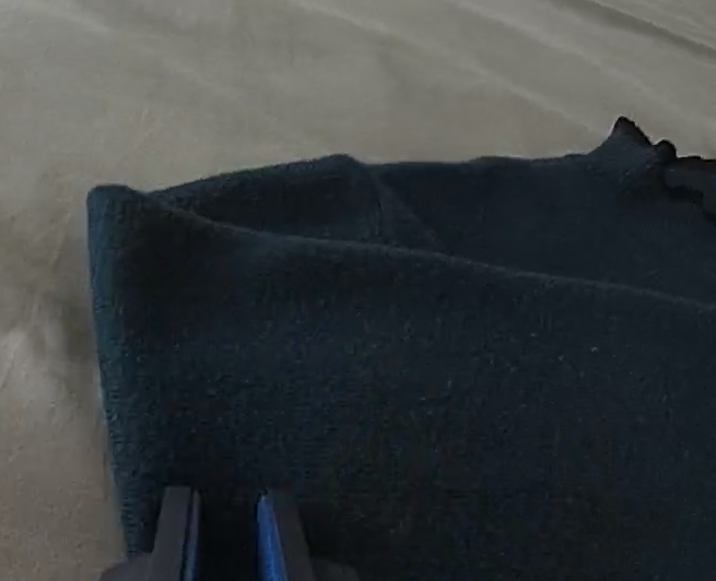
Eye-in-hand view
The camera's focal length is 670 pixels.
what is the distance from camera to the point at (638, 102) minus the distance to the point at (431, 338) about 0.203 m
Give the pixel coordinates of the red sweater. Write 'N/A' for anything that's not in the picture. N/A
Seen from the camera, which is farther off, the point at (656, 574) or the teal sweater @ (541, 364)? Write 'N/A' for anything that's not in the picture. the teal sweater @ (541, 364)
